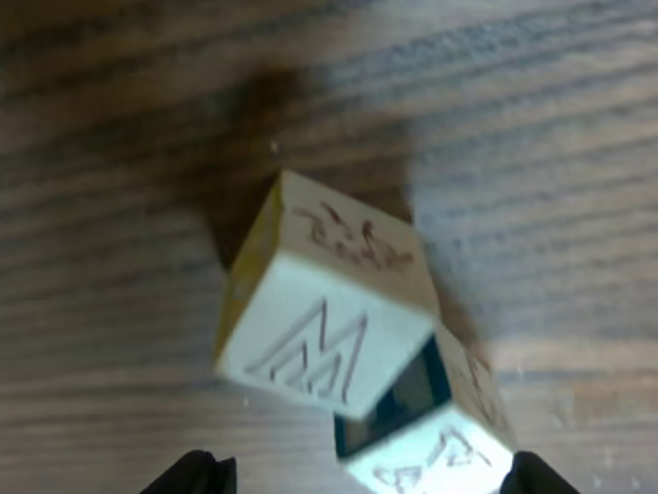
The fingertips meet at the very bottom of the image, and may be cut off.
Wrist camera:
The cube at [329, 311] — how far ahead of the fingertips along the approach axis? 13 mm
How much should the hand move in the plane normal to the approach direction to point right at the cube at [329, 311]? left 2 mm, up 26 mm
